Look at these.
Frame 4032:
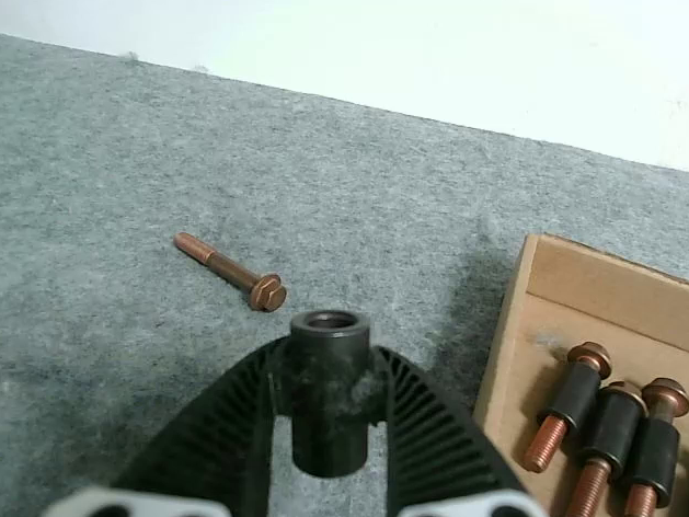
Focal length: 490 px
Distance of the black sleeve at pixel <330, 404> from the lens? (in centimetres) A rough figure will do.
~11 cm.

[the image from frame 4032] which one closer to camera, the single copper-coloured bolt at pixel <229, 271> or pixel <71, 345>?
Pixel <71, 345>.

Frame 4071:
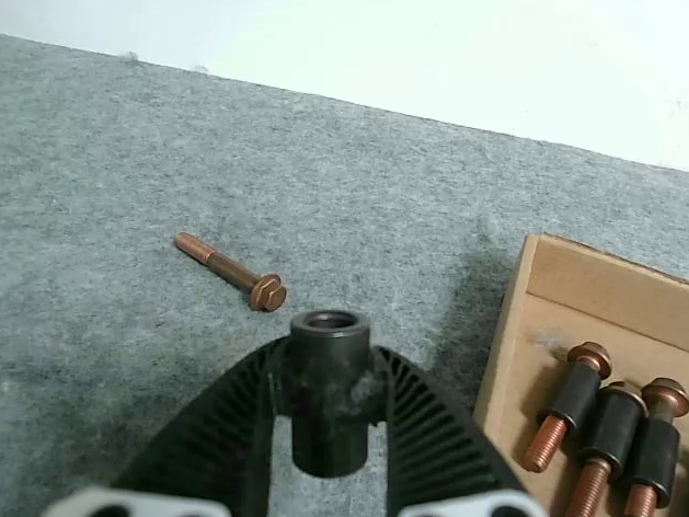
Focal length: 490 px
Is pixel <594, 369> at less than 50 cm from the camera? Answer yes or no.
Yes.

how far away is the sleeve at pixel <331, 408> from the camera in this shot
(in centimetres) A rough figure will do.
~11 cm.

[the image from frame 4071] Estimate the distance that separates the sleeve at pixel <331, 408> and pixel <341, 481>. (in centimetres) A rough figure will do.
~10 cm.

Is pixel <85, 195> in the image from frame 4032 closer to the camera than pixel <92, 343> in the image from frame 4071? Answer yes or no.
No.

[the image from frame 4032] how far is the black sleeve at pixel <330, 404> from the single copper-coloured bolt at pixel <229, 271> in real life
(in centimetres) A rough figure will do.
~16 cm.

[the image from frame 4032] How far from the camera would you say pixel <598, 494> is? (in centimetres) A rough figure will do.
~19 cm.

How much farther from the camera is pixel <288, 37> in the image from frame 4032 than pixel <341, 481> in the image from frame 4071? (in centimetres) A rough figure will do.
22 cm.

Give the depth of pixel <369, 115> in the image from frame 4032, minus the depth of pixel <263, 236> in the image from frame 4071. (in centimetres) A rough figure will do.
13 cm.

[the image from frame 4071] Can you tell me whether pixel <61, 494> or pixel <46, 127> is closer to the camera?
Pixel <61, 494>.

